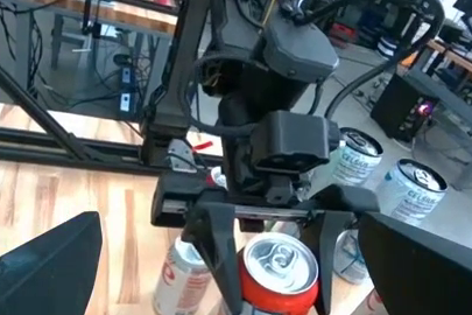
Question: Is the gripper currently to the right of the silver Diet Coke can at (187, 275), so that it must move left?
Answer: Yes.

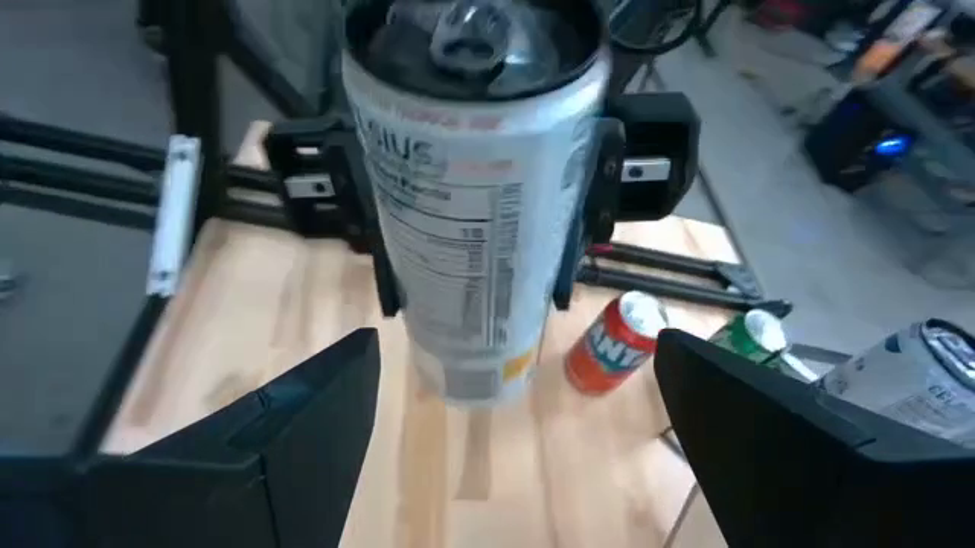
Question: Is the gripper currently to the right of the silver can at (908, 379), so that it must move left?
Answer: No.

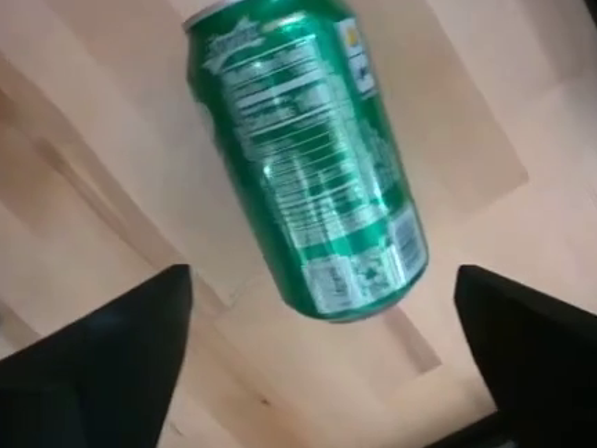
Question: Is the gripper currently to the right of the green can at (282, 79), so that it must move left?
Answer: Yes.

